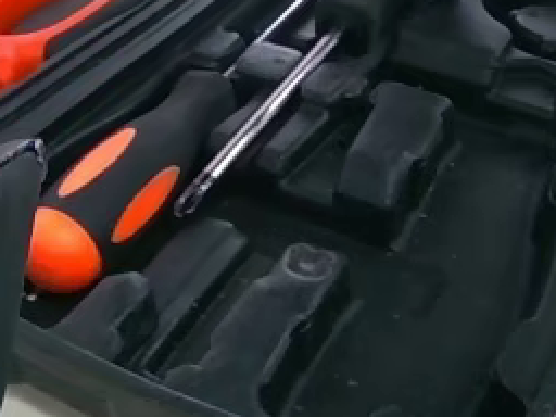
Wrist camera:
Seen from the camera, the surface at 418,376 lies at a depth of 18.6 cm.
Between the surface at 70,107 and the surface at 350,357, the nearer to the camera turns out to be the surface at 350,357.
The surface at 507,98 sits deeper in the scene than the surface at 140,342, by 8.3 cm.
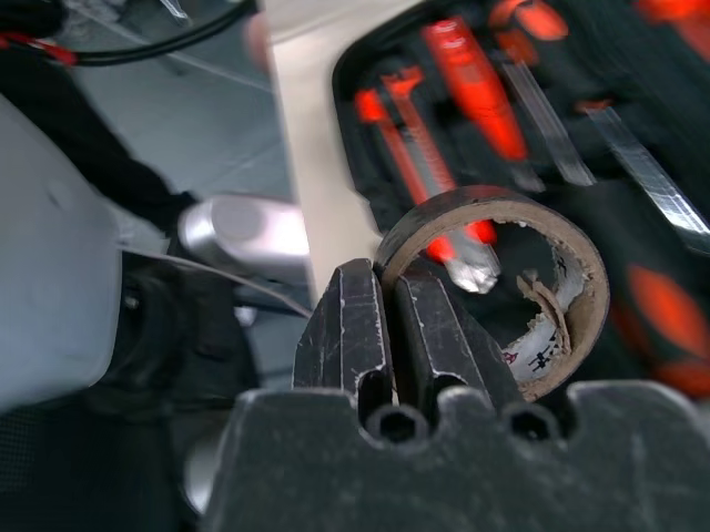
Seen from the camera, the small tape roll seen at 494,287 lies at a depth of 18.6 cm.
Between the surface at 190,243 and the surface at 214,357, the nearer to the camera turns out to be the surface at 214,357.
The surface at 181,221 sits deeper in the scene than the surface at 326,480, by 40.0 cm.
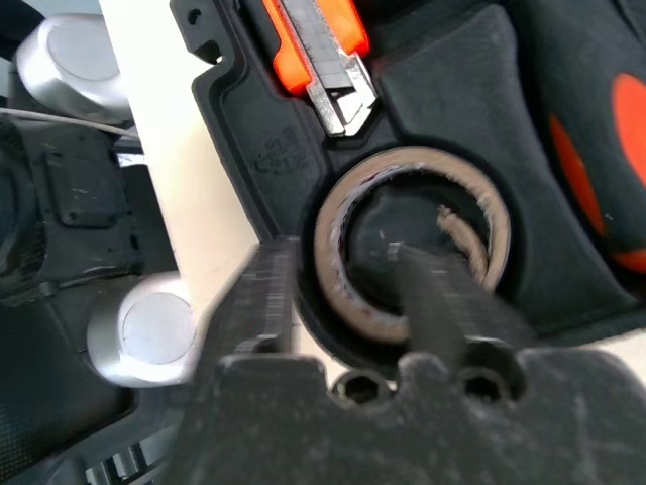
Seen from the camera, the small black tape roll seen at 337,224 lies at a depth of 10.8 cm.
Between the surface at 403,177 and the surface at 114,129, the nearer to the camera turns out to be the surface at 403,177.
